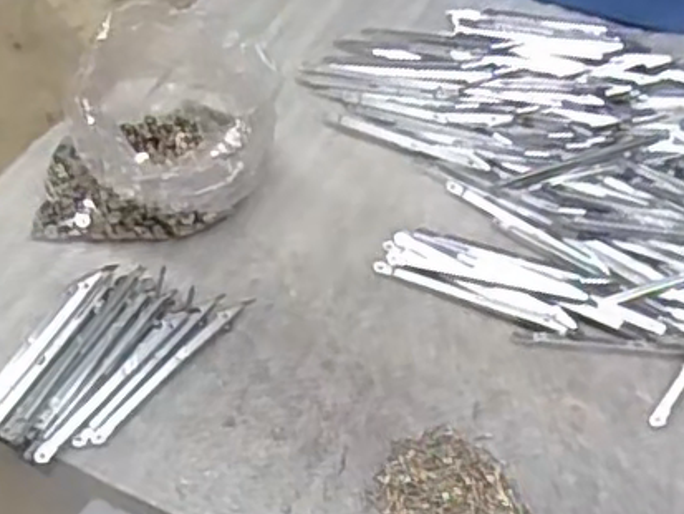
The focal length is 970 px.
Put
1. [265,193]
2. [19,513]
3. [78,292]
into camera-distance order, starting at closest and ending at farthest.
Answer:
[19,513] < [78,292] < [265,193]

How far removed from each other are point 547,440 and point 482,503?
43 millimetres

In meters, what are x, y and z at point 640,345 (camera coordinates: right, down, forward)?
(0.131, 0.039, 0.438)

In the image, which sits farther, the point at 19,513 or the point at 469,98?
the point at 469,98

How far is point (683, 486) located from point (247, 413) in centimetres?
17.8

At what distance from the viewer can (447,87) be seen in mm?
517

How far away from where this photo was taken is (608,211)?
0.48 m

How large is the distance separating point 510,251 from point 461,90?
3.86 inches

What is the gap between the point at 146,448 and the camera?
379 mm

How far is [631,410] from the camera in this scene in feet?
1.38

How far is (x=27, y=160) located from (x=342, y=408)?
7.87 inches

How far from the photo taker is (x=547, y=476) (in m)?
0.39

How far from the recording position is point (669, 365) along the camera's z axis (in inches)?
16.99

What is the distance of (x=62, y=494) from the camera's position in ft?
1.18

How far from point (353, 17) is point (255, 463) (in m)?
0.29

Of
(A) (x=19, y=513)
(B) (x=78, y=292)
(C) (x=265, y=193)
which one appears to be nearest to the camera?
(A) (x=19, y=513)

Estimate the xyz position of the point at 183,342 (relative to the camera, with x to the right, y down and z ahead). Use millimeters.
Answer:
(-68, 37, 412)

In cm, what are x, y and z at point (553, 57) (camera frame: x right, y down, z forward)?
(11.2, -10.6, 53.7)

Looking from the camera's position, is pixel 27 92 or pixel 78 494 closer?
pixel 78 494

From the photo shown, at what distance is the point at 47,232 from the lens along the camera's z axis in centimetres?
44.0

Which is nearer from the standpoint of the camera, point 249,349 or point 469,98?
point 249,349

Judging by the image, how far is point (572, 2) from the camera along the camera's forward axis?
1.968 feet

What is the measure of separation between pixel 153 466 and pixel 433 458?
11.2 centimetres
